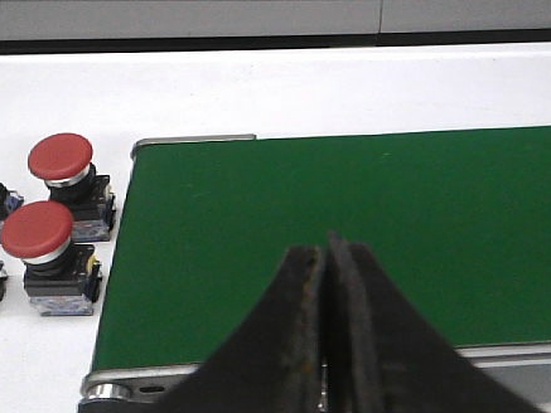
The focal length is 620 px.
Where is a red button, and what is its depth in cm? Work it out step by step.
Position in the image: (62, 155)
Opposite edges: (29, 157), (91, 157)
Size in the image = 91 - 29 = 62 px
Physical size: about 3.6 cm
Depth = focal length * physical size / size in the image = 620 * 3.6 / 62 = 36.0 cm
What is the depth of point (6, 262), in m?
0.411
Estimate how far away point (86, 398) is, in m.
0.281
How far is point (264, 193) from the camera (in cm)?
36.6
